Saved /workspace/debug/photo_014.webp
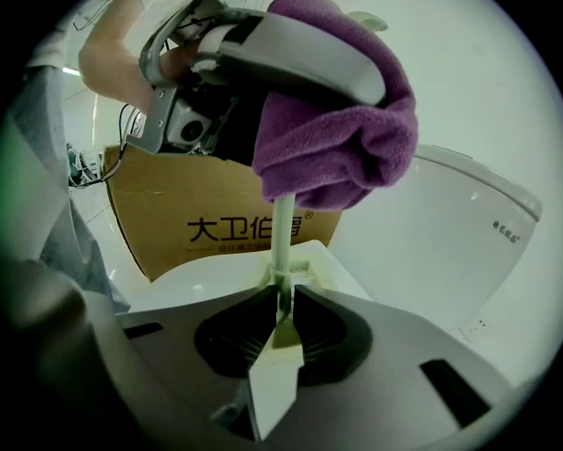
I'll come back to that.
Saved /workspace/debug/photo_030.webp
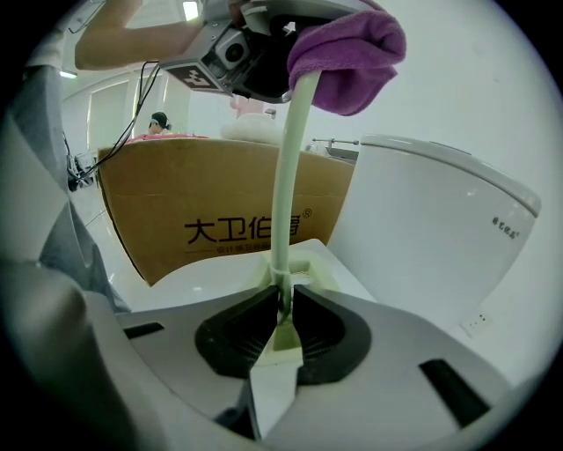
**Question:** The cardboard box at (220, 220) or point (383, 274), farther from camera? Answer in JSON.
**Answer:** {"answer": "cardboard box at (220, 220)"}

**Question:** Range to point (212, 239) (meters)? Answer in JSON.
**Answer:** {"answer_m": 0.363}

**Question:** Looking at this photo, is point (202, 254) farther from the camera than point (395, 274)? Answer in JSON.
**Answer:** {"answer": true}

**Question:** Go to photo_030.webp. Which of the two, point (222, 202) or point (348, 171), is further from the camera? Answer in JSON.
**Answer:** {"answer": "point (348, 171)"}

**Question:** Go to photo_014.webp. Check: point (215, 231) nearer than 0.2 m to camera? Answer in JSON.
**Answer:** {"answer": false}

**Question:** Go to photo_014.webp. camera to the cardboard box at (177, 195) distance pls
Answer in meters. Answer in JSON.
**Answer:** {"answer_m": 0.283}

